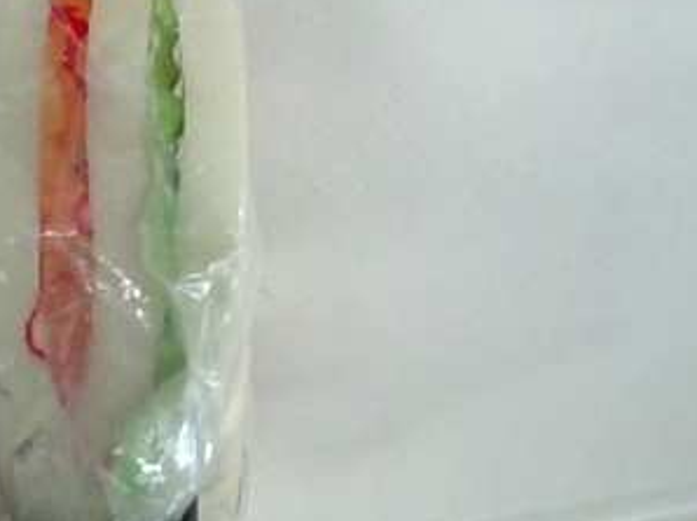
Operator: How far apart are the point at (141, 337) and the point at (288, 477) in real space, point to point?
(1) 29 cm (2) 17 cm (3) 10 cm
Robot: (2)
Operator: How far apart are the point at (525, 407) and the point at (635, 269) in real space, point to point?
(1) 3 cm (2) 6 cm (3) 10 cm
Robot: (2)
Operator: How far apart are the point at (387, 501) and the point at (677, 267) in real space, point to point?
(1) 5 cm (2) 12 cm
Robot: (2)
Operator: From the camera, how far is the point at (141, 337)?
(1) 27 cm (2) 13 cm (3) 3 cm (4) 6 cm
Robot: (2)
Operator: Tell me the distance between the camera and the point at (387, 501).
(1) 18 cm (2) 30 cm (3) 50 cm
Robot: (2)
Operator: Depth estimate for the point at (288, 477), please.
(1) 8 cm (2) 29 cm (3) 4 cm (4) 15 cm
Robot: (2)
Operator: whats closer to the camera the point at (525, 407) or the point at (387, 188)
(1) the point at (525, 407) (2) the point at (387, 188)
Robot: (2)
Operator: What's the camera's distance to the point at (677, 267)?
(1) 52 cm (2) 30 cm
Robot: (2)
